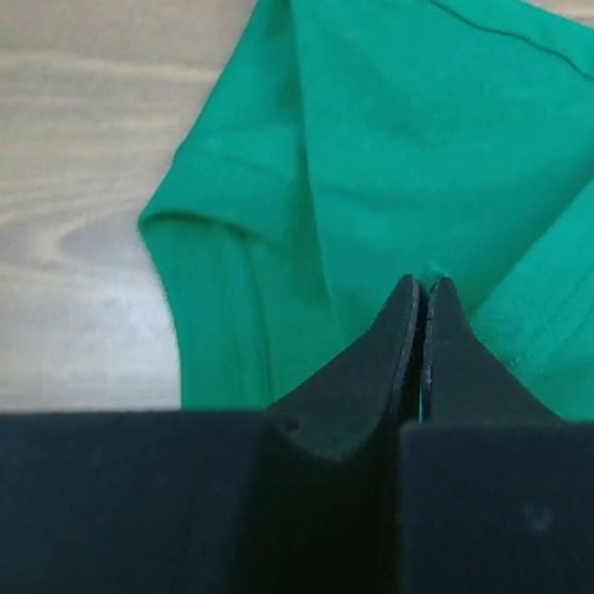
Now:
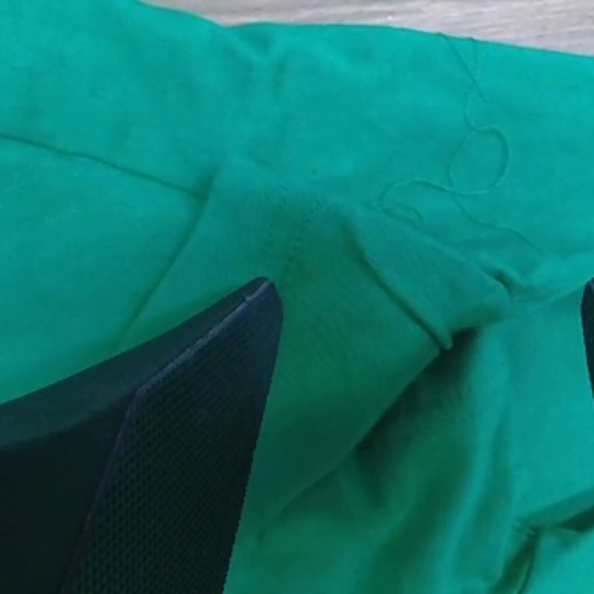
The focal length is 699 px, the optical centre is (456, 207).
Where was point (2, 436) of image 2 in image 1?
on the gripper
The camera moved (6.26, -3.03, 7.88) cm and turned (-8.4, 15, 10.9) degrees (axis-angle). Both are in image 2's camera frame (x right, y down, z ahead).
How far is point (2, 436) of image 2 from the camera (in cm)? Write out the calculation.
In image 1: it moves with the camera, so can't triangulate
Depth ~ 6.9 cm
